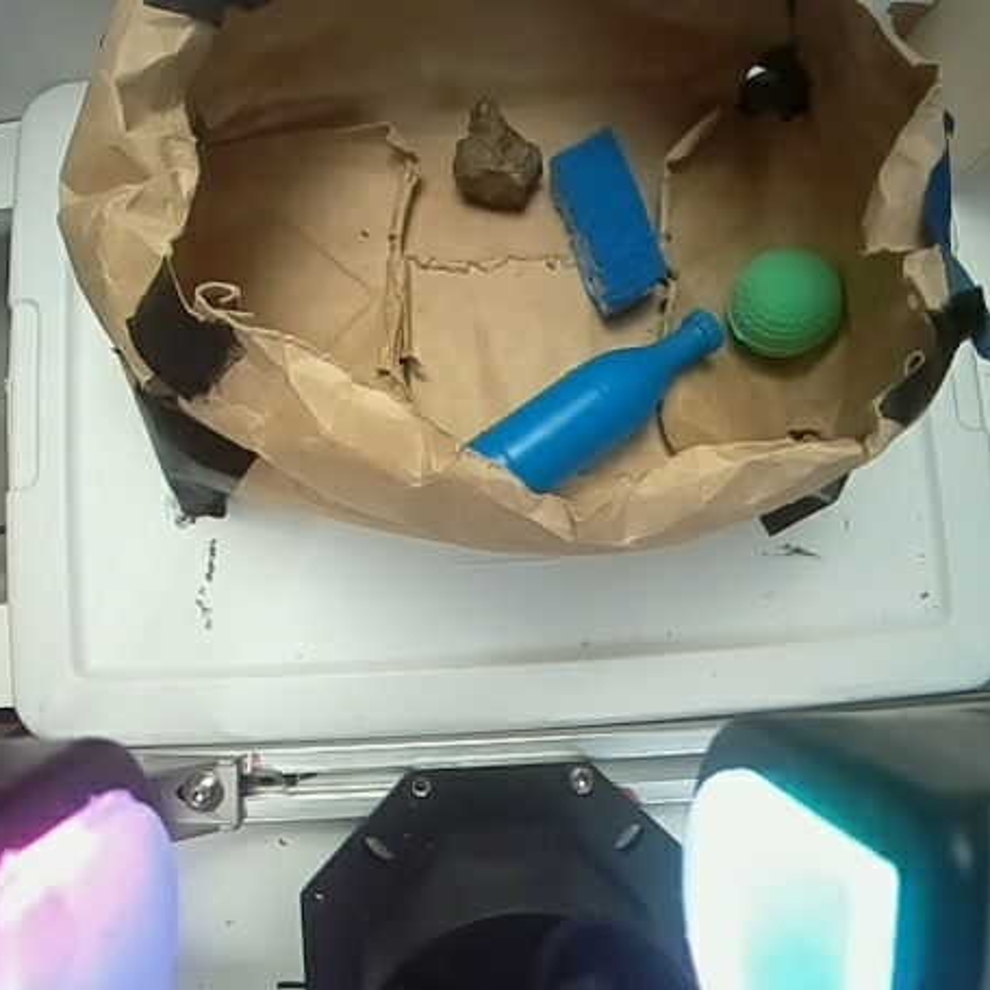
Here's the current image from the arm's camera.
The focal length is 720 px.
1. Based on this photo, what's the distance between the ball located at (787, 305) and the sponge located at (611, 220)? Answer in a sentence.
I get 7.3 centimetres.
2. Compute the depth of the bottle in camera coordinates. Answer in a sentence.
It's roughly 25.8 centimetres from the lens.
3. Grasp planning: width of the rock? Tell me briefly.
Something like 3.6 centimetres.
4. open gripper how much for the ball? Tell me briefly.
Somewhere near 4.1 centimetres.
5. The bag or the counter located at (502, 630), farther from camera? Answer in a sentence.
The counter is further away.
